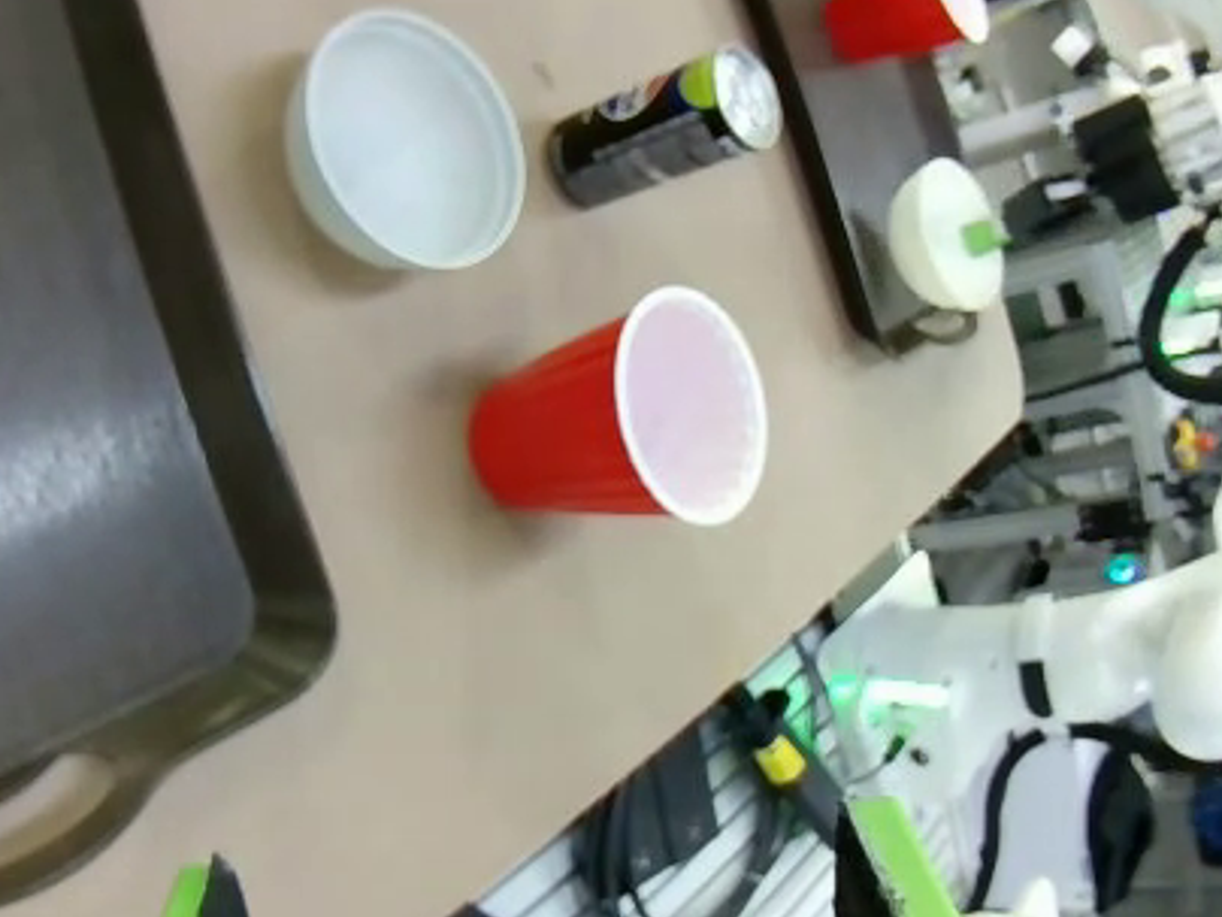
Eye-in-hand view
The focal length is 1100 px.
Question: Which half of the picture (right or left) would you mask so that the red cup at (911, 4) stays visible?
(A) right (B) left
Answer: B

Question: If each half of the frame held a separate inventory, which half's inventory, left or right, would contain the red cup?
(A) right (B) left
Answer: A

